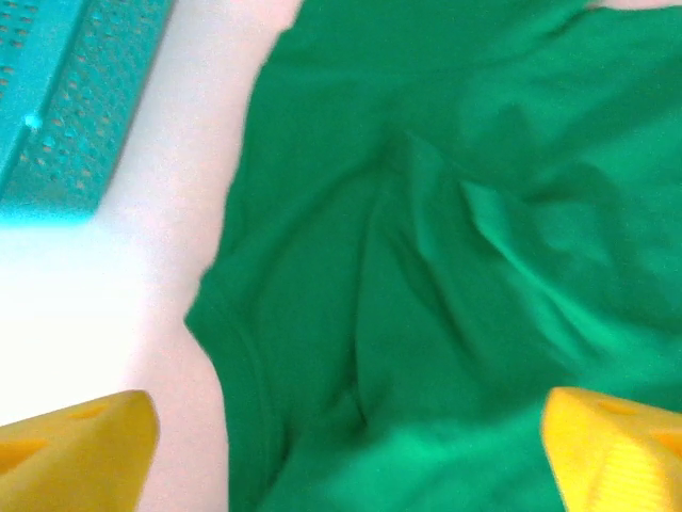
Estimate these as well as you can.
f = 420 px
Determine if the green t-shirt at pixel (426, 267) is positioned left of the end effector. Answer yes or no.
no
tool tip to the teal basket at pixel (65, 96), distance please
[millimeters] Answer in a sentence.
Measured from the fingertips, the teal basket at pixel (65, 96) is 189 mm away.
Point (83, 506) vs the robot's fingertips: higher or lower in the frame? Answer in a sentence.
Point (83, 506) is lower in the frame.
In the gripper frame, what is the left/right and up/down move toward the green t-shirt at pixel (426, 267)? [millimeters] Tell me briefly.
Move 44 mm to the right and 33 mm down.
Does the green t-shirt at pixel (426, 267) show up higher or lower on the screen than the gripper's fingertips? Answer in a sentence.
In the image, the green t-shirt at pixel (426, 267) appears higher than the gripper's fingertips.
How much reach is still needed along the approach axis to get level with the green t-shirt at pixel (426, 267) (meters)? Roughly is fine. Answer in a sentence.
The forward distance from the fingertips along the gripper's axis to the green t-shirt at pixel (426, 267) is 0.13 m.
